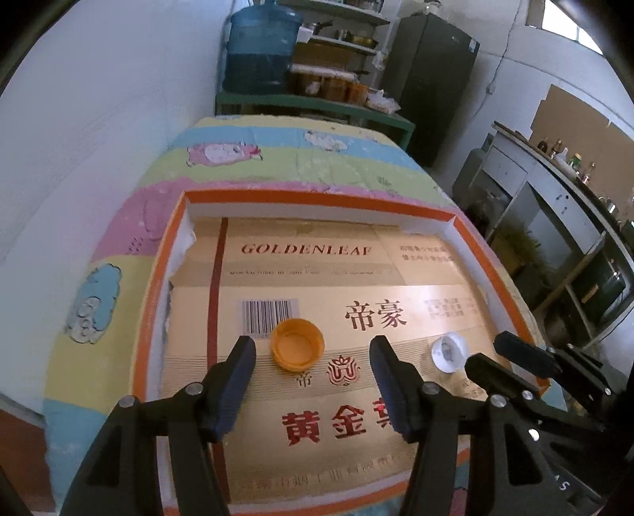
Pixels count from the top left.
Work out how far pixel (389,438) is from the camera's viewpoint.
119 millimetres.

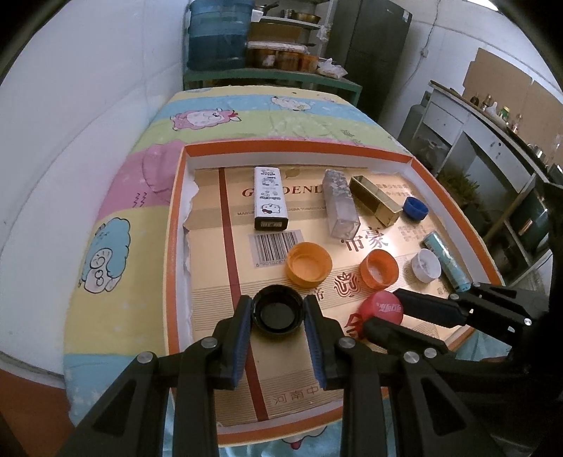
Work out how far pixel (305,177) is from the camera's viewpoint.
217 millimetres.

